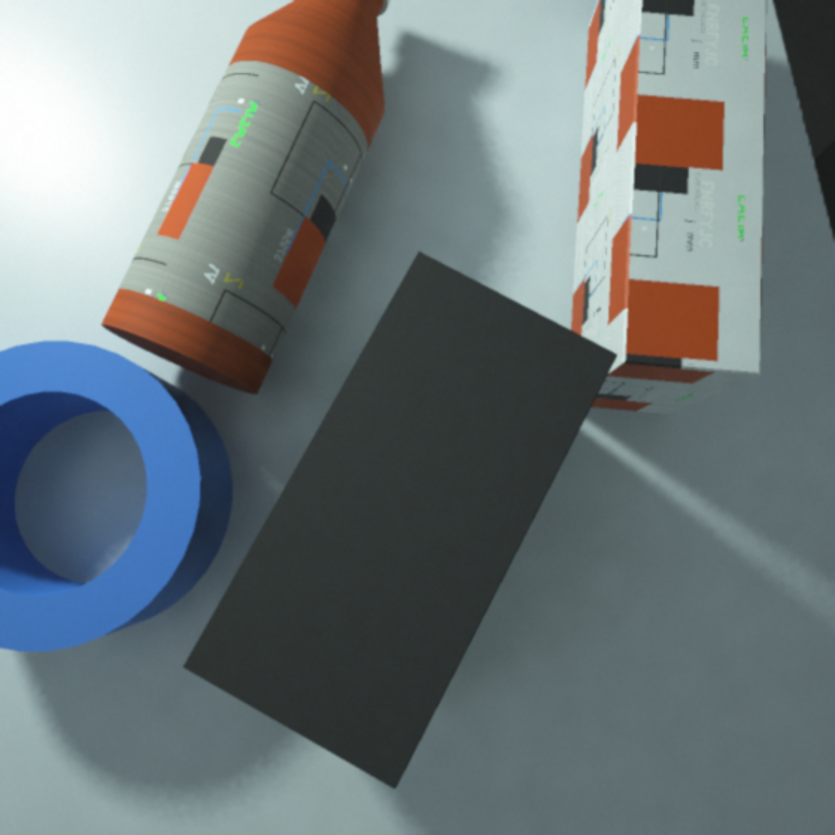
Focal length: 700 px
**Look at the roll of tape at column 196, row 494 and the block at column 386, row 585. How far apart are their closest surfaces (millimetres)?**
30 millimetres

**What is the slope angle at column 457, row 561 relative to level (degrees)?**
0 degrees

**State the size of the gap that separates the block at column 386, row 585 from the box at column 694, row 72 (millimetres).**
7 millimetres

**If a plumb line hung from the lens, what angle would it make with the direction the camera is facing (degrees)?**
8 degrees

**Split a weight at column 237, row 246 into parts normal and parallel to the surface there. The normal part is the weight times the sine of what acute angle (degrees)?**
67 degrees

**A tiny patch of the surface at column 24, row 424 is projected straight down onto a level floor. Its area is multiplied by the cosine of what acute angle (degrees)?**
90 degrees

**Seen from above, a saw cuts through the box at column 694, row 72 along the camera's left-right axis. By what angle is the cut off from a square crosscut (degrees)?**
3 degrees

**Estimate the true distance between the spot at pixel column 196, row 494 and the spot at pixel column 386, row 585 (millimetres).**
96 millimetres

